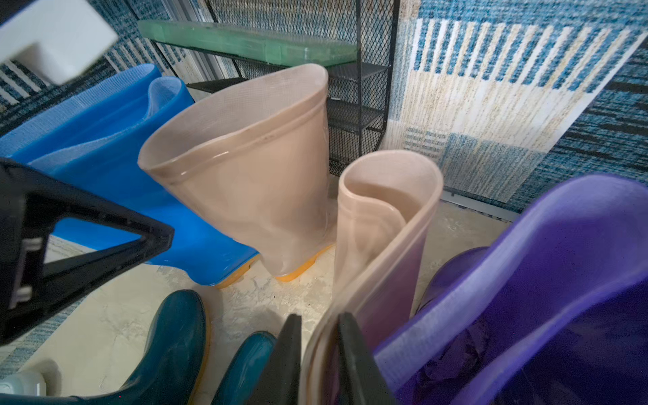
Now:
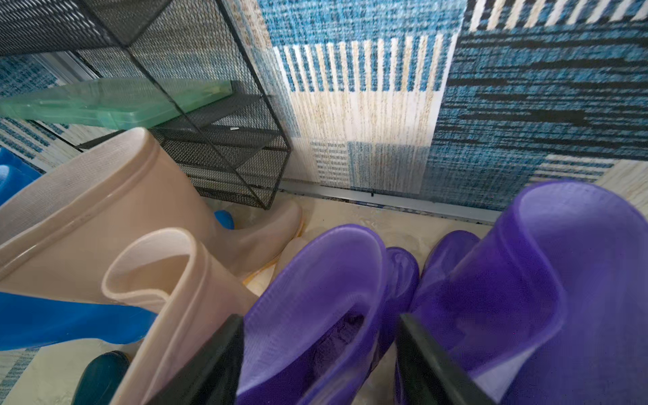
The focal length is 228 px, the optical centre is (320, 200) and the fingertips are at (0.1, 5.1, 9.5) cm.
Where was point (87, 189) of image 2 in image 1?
[284, 108]
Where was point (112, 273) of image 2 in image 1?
[347, 178]
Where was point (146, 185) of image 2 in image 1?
[317, 121]
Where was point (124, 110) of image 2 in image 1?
[297, 45]
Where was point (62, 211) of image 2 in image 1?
[258, 124]
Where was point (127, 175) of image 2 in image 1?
[312, 104]
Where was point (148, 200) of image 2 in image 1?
[310, 139]
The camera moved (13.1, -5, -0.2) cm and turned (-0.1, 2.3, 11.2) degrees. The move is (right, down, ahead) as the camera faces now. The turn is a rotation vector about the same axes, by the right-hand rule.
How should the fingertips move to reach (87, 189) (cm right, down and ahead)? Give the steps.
Same point in image 1: (284, 108)
Lens distortion: small
With the camera's turn undone = (284, 108) rotated by (0.1, -2.3, -11.2) degrees = (257, 116)
Disparity in x = 257 − 87 = 170 px
Pixels from centre = 257 − 320 = -63 px
Depth = (focal length × move right − pixels from centre × move ahead) / disparity = (228 × 13.1 − (-63) × (-0.2)) / 170 = (2986.8 − 12.6) / 170 = 2974.2 / 170 = 17.5 cm
Right of the camera = (x − centre x) × depth / focal length = (87 − 320) × 17.5 / 228 = -17.9 cm
Down from the camera = (y − centre y) × depth / focal length = (189 − 200) × 17.5 / 228 = -0.8 cm
Offset = (right, down, depth) − fingertips = (-17.9, -0.8, 17.5) − (0.1, 5.1, 9.5) = (-18.0, -5.9, 8.0) cm
Between the fingers? no
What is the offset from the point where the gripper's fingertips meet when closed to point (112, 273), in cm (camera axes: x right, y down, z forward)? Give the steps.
Same point in image 1: (347, 178)
Lens distortion: small
With the camera's turn undone = (347, 178) rotated by (0.1, -2.3, -11.2) degrees = (333, 174)
Disparity in x = 333 − 112 = 221 px
Pixels from centre = 333 − 320 = 13 px
Depth = (focal length × move right − pixels from centre × move ahead) / disparity = (228 × 13.1 − 13 × (-0.2)) / 221 = (2986.8 − (-2.6)) / 221 = 2989.4 / 221 = 13.5 cm
Right of the camera ≈ -12.3 cm
Down from the camera ≈ 4.1 cm
Offset = (right, down, depth) − fingertips = (-12.3, 4.1, 13.5) − (0.1, 5.1, 9.5) = (-12.4, -1.0, 4.0) cm
Between the fingers? no
